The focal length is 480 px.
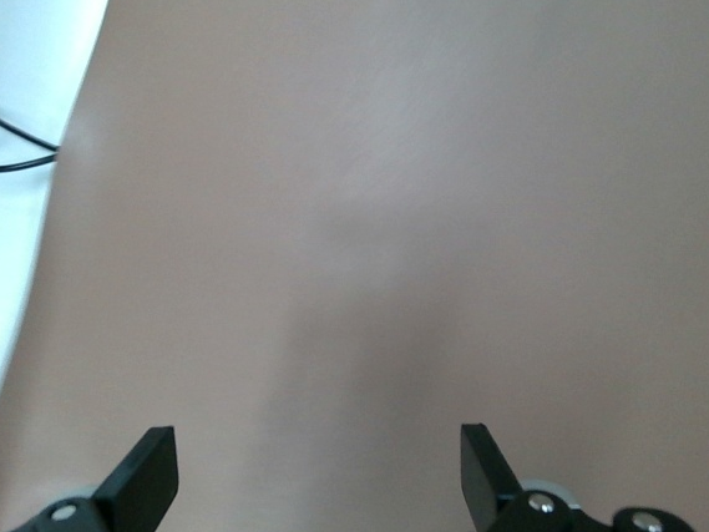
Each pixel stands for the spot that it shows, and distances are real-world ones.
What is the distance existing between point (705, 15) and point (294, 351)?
15.50 inches

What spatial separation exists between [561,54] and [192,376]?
1.273 feet

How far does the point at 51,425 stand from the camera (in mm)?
437

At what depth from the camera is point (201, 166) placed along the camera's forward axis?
0.392 meters

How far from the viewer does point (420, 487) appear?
0.403 metres

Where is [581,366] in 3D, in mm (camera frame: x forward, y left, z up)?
(378, -178, -79)

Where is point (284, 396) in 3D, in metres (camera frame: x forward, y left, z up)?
(0.404, 0.058, -0.109)

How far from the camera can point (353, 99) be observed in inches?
14.55

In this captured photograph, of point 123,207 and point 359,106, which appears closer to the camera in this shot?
point 359,106

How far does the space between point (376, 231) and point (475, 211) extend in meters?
0.077

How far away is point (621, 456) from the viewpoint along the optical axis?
0.382 m

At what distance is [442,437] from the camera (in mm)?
396

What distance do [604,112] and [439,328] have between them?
0.667 feet

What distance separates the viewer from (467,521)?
1.310 ft

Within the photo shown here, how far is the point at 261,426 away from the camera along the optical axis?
1.343ft

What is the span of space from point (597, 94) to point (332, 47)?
0.659 feet

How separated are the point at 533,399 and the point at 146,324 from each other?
32.8cm

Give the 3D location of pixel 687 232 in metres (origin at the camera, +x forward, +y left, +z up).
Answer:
(0.358, -0.248, 0.025)

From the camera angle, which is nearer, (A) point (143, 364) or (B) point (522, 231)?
(B) point (522, 231)

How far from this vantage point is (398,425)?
0.399 meters

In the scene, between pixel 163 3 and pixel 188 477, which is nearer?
pixel 163 3
